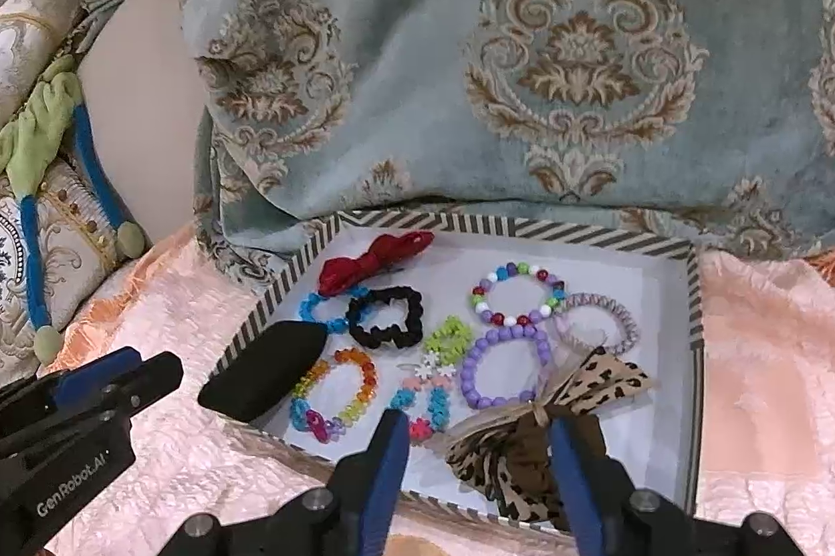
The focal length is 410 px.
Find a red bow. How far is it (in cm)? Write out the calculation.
Position in the image: (368, 261)
Edge pixels: (318, 284), (430, 232)
Span in the image = sqrt((430 - 318)**2 + (284 - 232)**2) = 123 px
Actual span ~ 10.6 cm
Distance = focal length * actual span / span in the image = 410 * 10.6 / 123 = 35.3 cm
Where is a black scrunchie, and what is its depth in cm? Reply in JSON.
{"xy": [388, 318], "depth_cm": 32.0}
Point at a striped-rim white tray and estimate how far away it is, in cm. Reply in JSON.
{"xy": [695, 301], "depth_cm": 24.8}
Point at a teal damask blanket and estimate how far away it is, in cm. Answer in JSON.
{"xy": [561, 47], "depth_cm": 28.7}
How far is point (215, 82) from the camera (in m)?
0.304
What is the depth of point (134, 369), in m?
0.127
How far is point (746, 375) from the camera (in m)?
0.235
